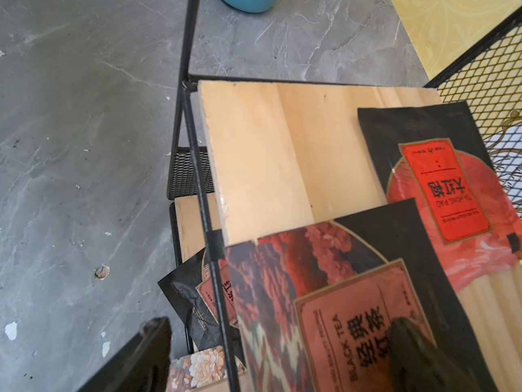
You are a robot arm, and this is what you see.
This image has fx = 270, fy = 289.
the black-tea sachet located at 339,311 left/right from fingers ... Right by 22 millimetres
